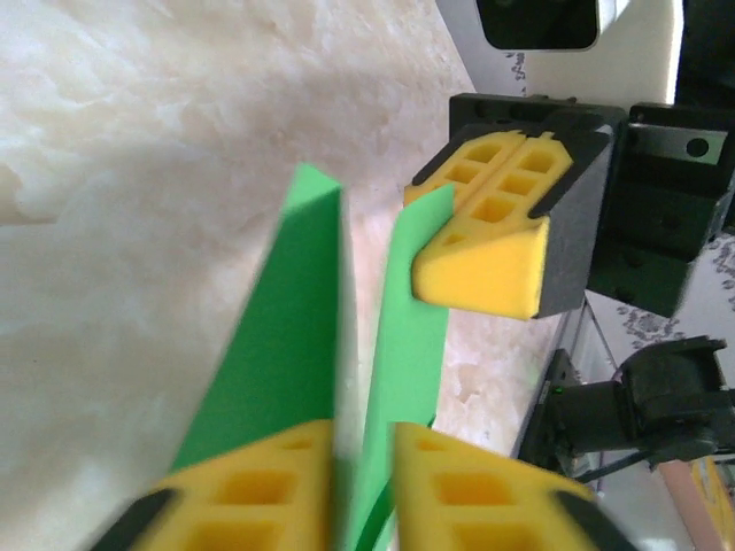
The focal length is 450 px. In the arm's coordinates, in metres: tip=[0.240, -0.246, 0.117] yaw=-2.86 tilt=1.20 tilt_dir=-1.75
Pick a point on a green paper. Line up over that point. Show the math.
Green paper: pixel (411, 327)
Where the gripper would land: (132, 480)
Gap right in the picture ≈ 0.030 m
Gap up in the picture ≈ 0.040 m
Picture right, in the arm's axes = (cos(yaw), sin(yaw)) = (cos(-2.86), sin(-2.86)) = (-0.961, -0.278)
Picture up, in the arm's axes = (-sin(yaw), cos(yaw)) = (0.278, -0.961)
Move = gap right * picture right + gap up * picture up = 0.030 * (-0.961, -0.278) + 0.040 * (0.278, -0.961) = (-0.018, -0.047) m
Goal = tip + move = (0.240, -0.246) + (-0.018, -0.047) = (0.222, -0.293) m
Distance to move = sqrt((-0.018)^2 + (-0.047)^2) = 0.050 m
Lined up already (within 0.02 m)? 0.050 >= 0.02, so no
